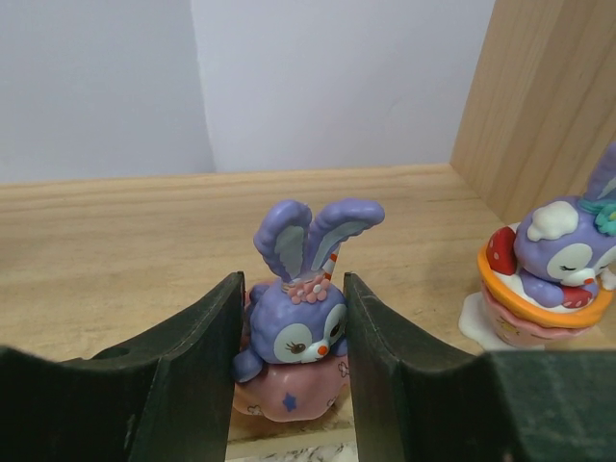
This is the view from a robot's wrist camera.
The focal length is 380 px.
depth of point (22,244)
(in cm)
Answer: about 21.7 cm
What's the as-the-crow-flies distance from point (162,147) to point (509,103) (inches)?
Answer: about 19.3 in
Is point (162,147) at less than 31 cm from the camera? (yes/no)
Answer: no
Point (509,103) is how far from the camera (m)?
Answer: about 0.237 m
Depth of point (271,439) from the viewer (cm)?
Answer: about 14.1 cm
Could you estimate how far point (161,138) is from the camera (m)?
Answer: about 0.567 m
